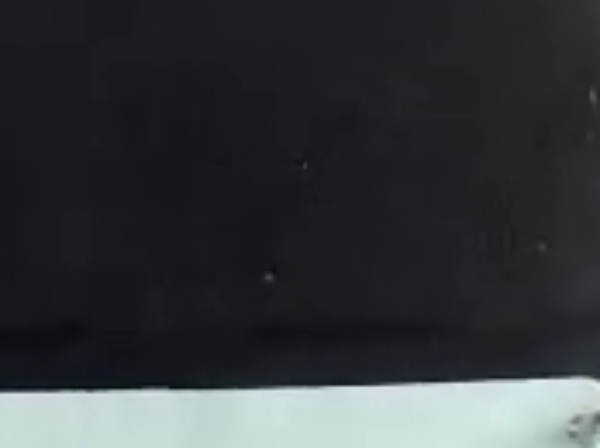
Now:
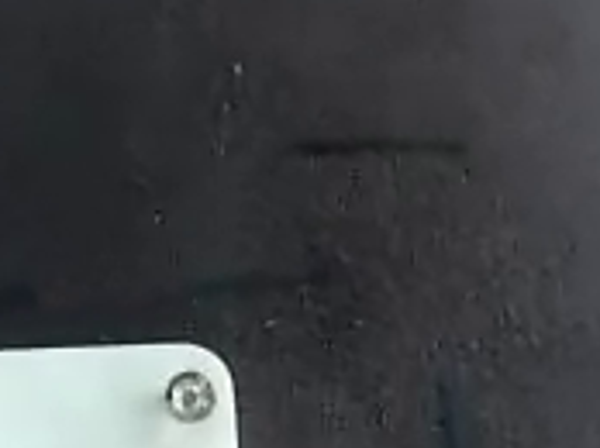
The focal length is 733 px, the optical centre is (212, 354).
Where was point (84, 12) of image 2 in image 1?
[439, 7]
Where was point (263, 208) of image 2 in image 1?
out of view
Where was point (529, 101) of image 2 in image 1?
out of view
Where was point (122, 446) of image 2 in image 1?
out of view
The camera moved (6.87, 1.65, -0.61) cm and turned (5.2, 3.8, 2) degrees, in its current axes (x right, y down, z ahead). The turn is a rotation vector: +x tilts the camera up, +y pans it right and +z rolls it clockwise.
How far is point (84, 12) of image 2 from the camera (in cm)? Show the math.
In image 1: (439, 7)
Lens distortion: too large to triangulate
Depth by eye ≈ 15.9 cm
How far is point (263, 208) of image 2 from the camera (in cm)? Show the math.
In image 1: out of view, so can't triangulate
Depth by eye ≈ 15.5 cm
